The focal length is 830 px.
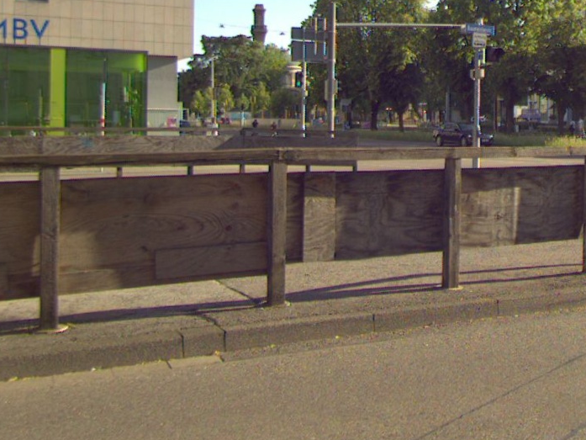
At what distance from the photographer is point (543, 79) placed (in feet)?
189

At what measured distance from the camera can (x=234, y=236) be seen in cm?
587

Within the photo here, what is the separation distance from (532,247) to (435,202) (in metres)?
2.32

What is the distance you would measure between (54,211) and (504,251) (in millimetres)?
4292

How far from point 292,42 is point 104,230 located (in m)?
29.9

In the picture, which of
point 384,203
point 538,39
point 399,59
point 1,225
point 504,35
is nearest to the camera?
point 1,225

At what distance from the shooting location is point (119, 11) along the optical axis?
127 feet

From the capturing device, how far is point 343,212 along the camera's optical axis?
6.15 metres

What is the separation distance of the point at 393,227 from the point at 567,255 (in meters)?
2.07

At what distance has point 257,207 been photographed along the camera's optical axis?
591 cm

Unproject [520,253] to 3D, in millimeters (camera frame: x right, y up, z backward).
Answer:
(2177, -326, -7771)

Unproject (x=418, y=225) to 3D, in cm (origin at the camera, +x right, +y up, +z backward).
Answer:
(97, -4, -636)

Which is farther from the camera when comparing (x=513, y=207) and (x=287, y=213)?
(x=513, y=207)

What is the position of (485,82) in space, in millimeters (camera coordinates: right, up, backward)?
(16384, 11084, -68413)

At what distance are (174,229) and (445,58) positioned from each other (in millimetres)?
66193

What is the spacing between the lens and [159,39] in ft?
130

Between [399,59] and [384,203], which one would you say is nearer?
[384,203]

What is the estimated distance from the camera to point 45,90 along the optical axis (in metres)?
33.9

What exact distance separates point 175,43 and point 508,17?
29.4 m

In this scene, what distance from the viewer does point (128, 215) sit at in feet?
18.5

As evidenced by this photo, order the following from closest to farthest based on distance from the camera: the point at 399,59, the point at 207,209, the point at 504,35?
1. the point at 207,209
2. the point at 504,35
3. the point at 399,59

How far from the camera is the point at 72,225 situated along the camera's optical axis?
5.54m
